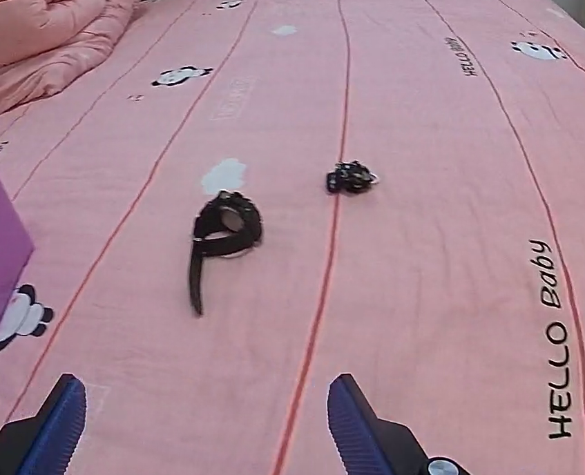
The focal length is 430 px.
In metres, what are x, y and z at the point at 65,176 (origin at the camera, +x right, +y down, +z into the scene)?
(-0.348, -0.104, 0.590)

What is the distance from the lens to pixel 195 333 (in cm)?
35.6

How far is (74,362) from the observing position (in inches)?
13.47

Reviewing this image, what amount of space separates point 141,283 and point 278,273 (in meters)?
0.140

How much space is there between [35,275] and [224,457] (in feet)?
1.063

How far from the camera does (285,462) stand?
0.879 feet

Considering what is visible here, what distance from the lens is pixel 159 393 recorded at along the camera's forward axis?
0.316 m

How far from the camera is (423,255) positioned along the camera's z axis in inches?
15.45

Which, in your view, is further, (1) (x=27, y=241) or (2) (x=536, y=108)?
(2) (x=536, y=108)

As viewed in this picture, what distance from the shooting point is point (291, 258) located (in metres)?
0.410

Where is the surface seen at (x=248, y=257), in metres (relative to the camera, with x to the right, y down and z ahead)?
(-0.043, 0.020, 0.417)

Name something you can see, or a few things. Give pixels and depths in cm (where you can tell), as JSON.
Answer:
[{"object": "hair clip", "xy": [351, 176], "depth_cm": 45.7}, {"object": "watch", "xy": [227, 231]}]

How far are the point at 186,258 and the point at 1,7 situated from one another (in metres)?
0.865

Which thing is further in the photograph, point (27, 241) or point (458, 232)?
point (27, 241)

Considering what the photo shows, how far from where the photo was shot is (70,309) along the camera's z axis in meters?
0.389

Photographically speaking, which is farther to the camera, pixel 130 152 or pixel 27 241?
pixel 130 152

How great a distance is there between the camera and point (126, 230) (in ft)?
1.548

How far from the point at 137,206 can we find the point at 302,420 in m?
0.340
